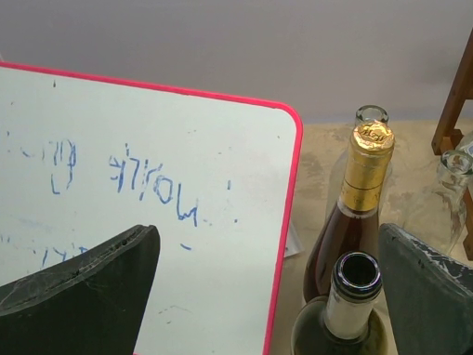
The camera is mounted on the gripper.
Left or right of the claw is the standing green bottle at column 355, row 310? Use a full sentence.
With respect to the fingers, the standing green bottle at column 355, row 310 is located on the right.

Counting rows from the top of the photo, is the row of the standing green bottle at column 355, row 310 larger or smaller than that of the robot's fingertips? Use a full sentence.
The row number is larger for the standing green bottle at column 355, row 310.

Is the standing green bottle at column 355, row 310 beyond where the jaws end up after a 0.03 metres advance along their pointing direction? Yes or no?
No.

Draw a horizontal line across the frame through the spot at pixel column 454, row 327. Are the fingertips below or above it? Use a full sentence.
In the frame, the fingertips are above the spot at pixel column 454, row 327.

